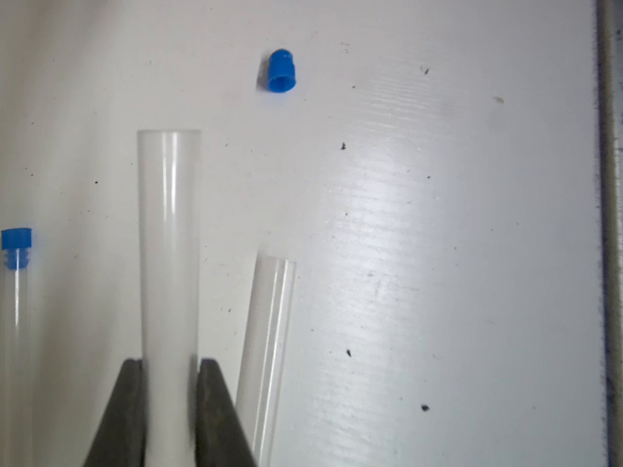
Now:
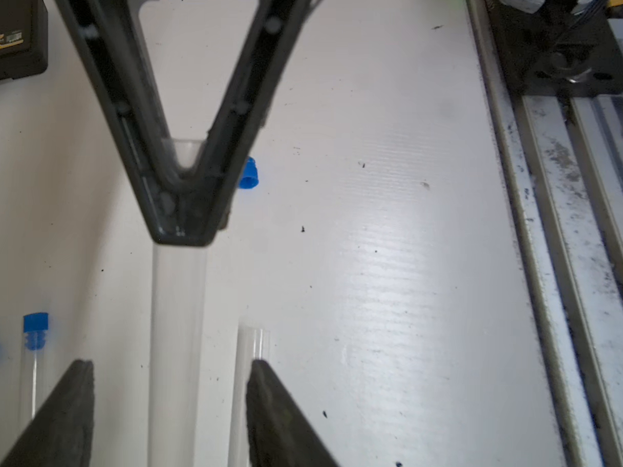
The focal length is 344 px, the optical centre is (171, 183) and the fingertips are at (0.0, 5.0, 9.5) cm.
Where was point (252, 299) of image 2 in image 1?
[273, 225]
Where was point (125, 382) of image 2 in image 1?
[118, 305]
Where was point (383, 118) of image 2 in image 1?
[459, 11]
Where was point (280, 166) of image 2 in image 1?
[322, 66]
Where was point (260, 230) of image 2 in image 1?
[289, 144]
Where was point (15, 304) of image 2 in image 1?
out of view
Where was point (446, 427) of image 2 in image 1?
[482, 373]
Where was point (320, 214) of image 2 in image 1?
[365, 129]
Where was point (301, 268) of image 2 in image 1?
[337, 192]
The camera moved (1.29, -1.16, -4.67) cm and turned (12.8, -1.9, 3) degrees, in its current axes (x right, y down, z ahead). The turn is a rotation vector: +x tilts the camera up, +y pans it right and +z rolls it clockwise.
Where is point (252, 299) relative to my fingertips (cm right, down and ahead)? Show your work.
Same point in image 1: (273, 225)
Lens distortion: small
Without the rotation = (273, 225) rotated by (-12.8, 1.9, -3) degrees = (296, 301)
Disparity in x = 296 - 252 = 44 px
Pixels from centre = 296 - 171 = 125 px
Depth = (focal length * move right - pixels from centre * move ahead) / disparity = (344 * 1.29 - 125 * (-4.67)) / 44 = (443.76 - (-583.75)) / 44 = 1027.51 / 44 = 23.4 cm
Right of the camera ~ 5.5 cm
Down from the camera ~ 7.4 cm
From the fingertips = (right, down, depth) - fingertips = (5.5, 7.4, 23.4) - (0.0, 5.0, 9.5) = (5.5, 2.4, 13.9) cm
Between the fingers? no
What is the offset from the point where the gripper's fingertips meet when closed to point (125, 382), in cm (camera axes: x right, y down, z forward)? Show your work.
Same point in image 1: (118, 305)
Lens distortion: small, but non-square pixels can throw off triangulation
Depth ~ 21.6 cm
Right of the camera ~ -2.9 cm
Down from the camera ~ 11.7 cm
From the fingertips = (right, down, depth) - fingertips = (-2.9, 11.7, 21.6) - (0.0, 5.0, 9.5) = (-2.9, 6.7, 12.1) cm
Between the fingers? no
